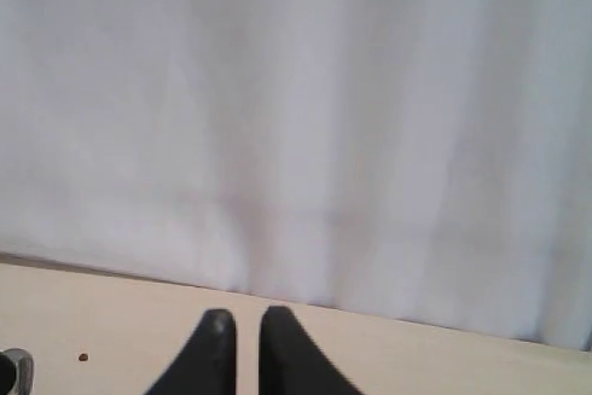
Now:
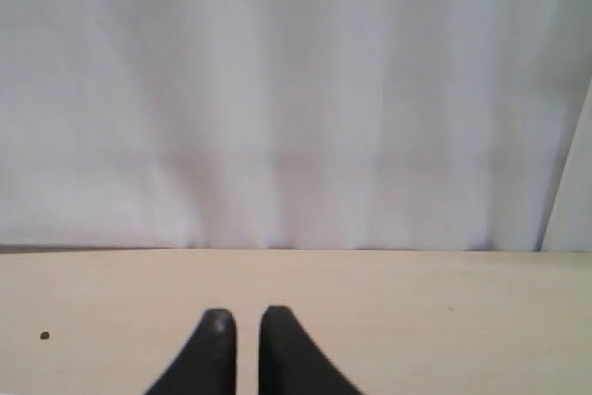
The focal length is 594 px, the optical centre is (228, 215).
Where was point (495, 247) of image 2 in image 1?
[543, 340]
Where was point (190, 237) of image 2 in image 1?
[234, 281]
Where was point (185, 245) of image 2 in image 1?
[228, 288]
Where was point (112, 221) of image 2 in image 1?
[161, 254]
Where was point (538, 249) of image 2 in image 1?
[587, 349]
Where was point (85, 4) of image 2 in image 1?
[170, 47]
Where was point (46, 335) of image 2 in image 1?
[85, 357]
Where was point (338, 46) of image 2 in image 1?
[408, 118]
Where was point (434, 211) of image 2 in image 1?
[484, 294]
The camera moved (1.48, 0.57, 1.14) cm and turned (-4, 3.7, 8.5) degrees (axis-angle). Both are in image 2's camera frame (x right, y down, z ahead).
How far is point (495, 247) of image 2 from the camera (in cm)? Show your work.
Match in image 1: (543, 340)
Lens distortion: small
Corrected for the turn = (543, 340) rotated by (4, -3.7, -8.5) degrees = (504, 251)
Disparity in x = 504 − 495 = 9 px, too small to triangulate
Estimated depth ≈ 76.9 cm
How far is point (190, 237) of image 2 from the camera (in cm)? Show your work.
Match in image 1: (234, 281)
Lens distortion: small
Corrected for the turn = (234, 281) rotated by (4, -3.7, -8.5) degrees = (202, 241)
Disparity in x = 202 − 190 = 12 px
Pixels from centre = 202 − 228 = -26 px
Depth = (focal length × move right − pixels from centre × move ahead) / disparity = (594 × 1.48 − (-26) × 1.14) / 12 = (879.12 − (-29.64)) / 12 = 908.76 / 12 = 75.7 cm
